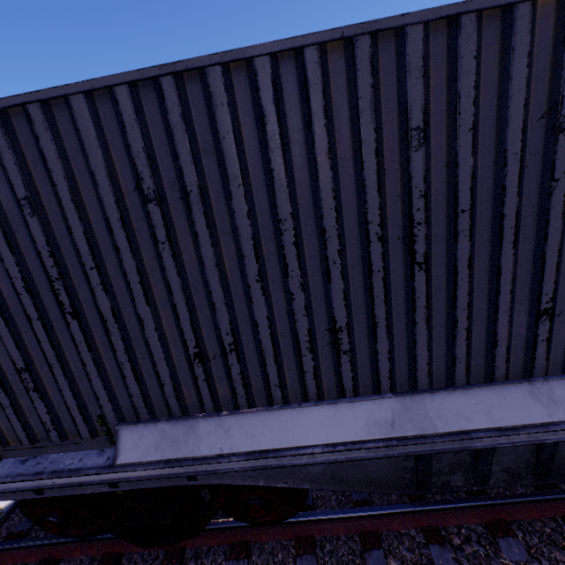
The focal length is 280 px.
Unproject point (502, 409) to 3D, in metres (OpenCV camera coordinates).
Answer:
(1.59, 0.92, 2.04)

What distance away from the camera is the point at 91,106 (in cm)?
170

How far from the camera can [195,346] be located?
213 cm

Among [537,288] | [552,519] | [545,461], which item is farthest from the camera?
[552,519]

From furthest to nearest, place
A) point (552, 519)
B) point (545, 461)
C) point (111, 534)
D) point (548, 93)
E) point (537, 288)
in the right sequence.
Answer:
point (111, 534), point (552, 519), point (545, 461), point (537, 288), point (548, 93)

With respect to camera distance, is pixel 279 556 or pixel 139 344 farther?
pixel 279 556

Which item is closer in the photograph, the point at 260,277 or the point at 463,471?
the point at 260,277

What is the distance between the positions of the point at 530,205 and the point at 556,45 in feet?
2.78

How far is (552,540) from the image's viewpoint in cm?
252

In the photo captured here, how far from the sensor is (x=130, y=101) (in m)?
1.67

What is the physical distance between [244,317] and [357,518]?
245 cm

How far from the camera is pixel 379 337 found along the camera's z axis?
2.05 metres

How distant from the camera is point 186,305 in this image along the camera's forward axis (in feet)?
6.67

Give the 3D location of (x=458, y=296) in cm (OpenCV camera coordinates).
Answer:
(121, 9, 195)

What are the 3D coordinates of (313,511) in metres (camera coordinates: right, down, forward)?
(0.32, 2.33, 2.87)

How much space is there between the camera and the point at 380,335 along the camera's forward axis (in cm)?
205

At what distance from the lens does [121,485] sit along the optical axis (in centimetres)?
245

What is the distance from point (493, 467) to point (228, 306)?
2470mm

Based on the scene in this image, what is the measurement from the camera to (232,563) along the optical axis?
271 cm

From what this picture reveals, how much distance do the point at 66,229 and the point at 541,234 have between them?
316 cm

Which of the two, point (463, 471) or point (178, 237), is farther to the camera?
point (463, 471)

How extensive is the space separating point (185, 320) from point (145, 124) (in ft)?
4.24

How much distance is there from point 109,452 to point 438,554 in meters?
3.04
